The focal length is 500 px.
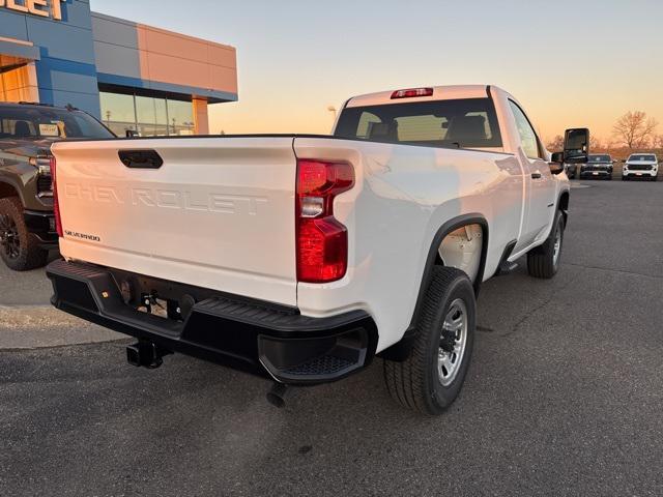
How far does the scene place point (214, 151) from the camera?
84.4 inches

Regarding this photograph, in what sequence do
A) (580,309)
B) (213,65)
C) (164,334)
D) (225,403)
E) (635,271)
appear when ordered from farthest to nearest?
(213,65), (635,271), (580,309), (225,403), (164,334)

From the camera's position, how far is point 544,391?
316 cm

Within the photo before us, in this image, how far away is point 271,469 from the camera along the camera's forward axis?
7.89ft

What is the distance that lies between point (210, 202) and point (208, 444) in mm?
1306

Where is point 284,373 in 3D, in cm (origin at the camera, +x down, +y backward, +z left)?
(50, -200, 19)

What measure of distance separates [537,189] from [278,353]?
340cm

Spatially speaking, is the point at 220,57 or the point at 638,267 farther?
the point at 220,57

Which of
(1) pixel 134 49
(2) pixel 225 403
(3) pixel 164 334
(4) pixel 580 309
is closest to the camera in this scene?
(3) pixel 164 334

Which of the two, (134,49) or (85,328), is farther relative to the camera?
(134,49)

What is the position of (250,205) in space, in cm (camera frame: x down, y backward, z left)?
(-18, -206, 34)

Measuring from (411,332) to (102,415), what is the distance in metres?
1.86

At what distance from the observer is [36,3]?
49.8ft

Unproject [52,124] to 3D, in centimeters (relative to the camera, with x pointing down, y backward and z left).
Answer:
(-156, -628, 353)

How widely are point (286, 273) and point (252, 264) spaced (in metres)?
0.18

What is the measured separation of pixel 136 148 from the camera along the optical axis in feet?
8.01

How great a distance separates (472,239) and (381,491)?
177cm

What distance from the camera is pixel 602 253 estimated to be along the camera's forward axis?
7.57 m

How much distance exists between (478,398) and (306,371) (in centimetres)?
153

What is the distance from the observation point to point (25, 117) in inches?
243

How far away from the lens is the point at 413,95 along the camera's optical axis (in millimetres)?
4535

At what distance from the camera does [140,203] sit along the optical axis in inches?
98.4

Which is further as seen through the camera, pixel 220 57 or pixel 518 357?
pixel 220 57
